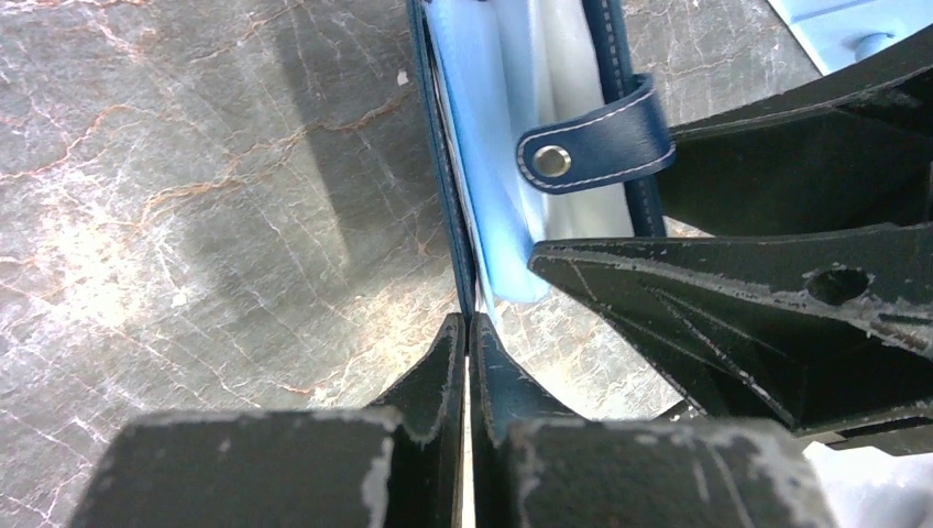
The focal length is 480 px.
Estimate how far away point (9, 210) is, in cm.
12.7
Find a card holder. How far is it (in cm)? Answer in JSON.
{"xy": [552, 145], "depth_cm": 12.3}
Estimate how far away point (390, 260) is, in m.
0.18
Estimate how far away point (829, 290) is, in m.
0.09
